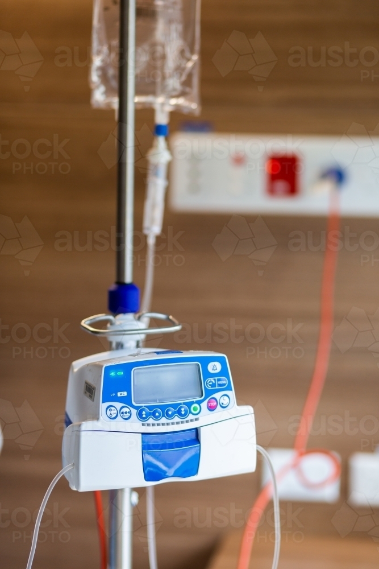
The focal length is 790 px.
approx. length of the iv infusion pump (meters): 0.201
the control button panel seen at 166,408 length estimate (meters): 0.140
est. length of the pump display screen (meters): 0.074
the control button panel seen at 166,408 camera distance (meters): 0.847
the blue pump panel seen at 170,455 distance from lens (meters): 0.833
